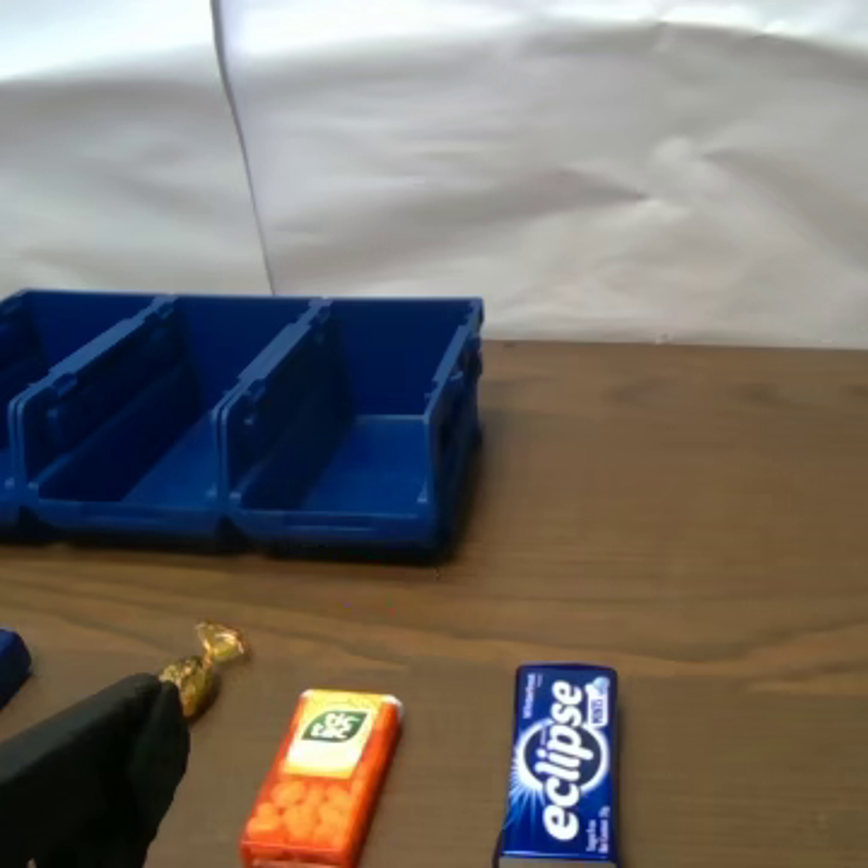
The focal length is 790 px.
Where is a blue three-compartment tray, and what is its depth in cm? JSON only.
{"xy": [182, 418], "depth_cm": 49.4}
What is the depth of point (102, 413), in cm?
41.7
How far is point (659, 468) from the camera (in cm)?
46.6
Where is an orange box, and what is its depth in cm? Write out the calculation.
Position in the image: (309, 818)
Endpoints: (273, 766), (375, 800)
Span in pixels = sqrt((375 - 273)^2 + (800 - 766)^2) = 108 px
Actual span: about 3.8 cm
Distance from the camera = focal length * actual span / span in pixels = 790 * 3.8 / 108 = 27.8 cm
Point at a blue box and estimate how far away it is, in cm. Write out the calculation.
Position in the image: (562, 796)
Endpoints: (512, 765), (616, 765)
Span in pixels = 616 - 512 = 104 px
Actual span: about 3.4 cm
Distance from the camera = focal length * actual span / span in pixels = 790 * 3.4 / 104 = 25.8 cm
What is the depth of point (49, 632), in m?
0.348
